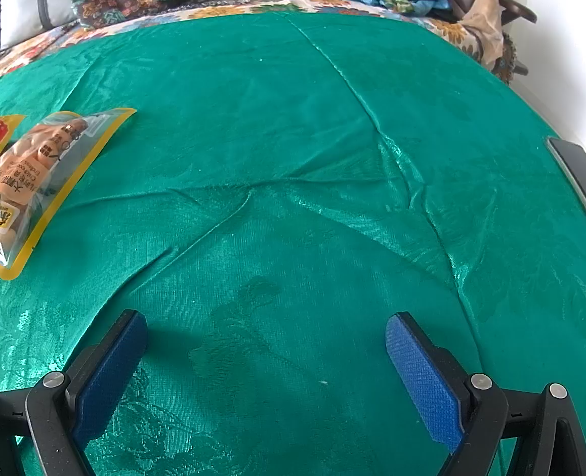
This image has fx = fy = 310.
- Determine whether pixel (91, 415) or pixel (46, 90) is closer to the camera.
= pixel (91, 415)
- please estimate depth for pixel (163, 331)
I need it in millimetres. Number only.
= 109
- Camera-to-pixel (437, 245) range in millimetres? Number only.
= 141
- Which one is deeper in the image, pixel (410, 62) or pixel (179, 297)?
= pixel (410, 62)
